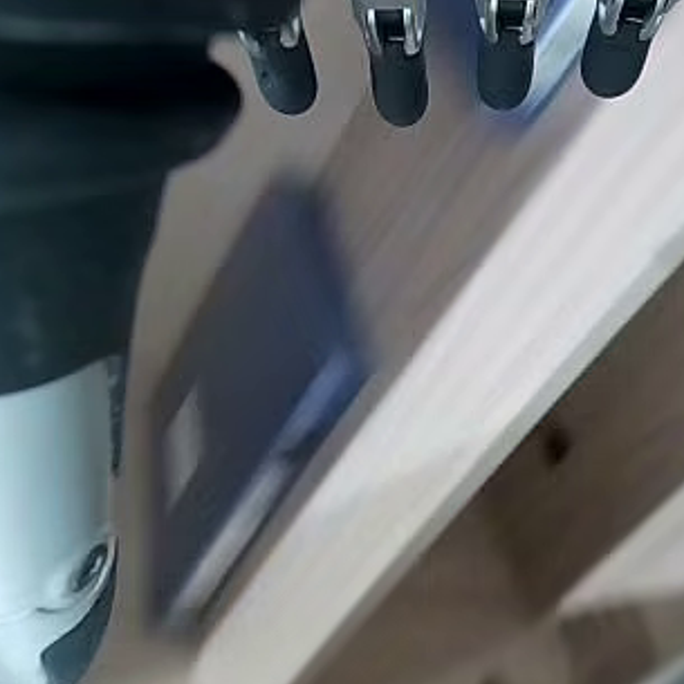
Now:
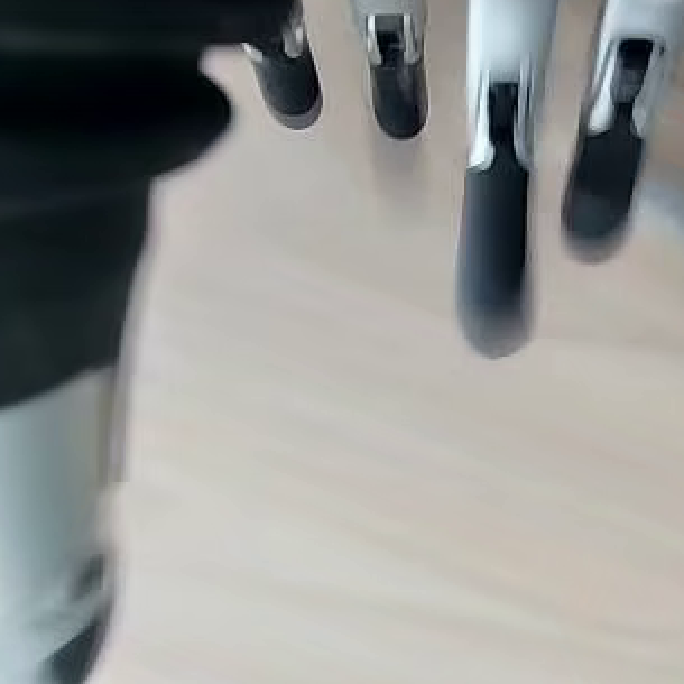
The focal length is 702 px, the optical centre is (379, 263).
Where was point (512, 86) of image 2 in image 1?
moved
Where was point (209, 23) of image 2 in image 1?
on the gripper
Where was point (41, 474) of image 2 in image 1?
on the gripper
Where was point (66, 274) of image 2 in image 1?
on the gripper
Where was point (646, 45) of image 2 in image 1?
on the gripper
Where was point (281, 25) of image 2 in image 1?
on the gripper
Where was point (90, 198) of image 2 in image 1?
on the gripper
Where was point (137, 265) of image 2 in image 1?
on the gripper
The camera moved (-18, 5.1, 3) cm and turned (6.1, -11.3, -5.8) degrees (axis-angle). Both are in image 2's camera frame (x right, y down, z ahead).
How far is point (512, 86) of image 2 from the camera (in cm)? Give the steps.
Match in image 1: it moved, so can't triangulate
Depth ≈ 13.5 cm
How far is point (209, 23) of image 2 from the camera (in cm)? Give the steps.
Match in image 1: it moves with the camera, so can't triangulate
Depth ≈ 6.0 cm
